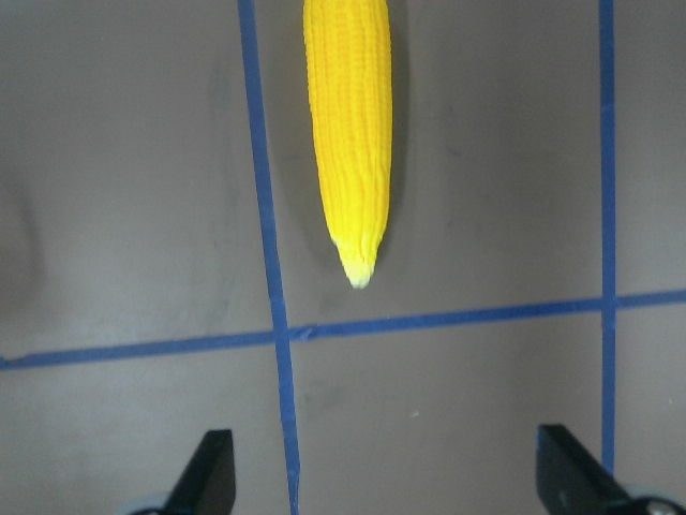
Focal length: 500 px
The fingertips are 19 centimetres off the table.
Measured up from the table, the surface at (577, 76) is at 0 centimetres.
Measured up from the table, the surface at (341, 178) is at 3 centimetres.
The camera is 34 centimetres above the table.
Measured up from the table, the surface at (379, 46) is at 3 centimetres.
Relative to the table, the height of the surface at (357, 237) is 3 centimetres.
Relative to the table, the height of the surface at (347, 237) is 3 centimetres.
